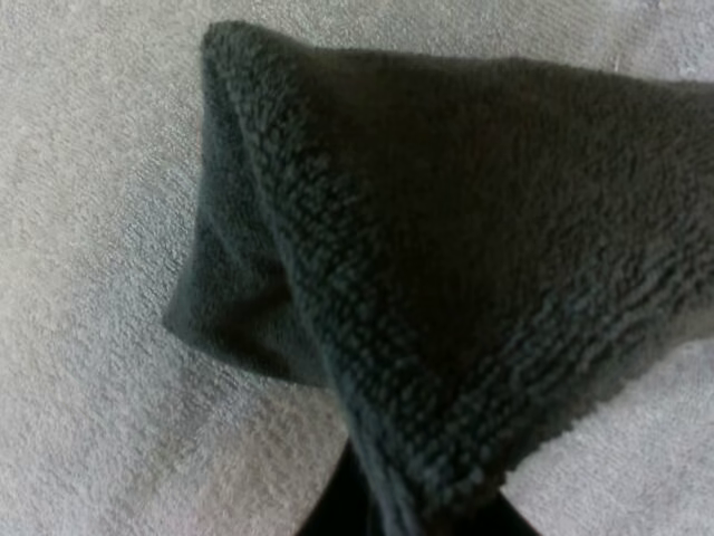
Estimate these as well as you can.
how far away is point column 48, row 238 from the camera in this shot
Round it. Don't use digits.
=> Thirty centimetres
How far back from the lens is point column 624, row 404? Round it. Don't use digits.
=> Twenty-seven centimetres
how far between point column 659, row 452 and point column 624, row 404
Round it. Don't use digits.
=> Two centimetres
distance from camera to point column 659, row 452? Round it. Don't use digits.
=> Twenty-seven centimetres
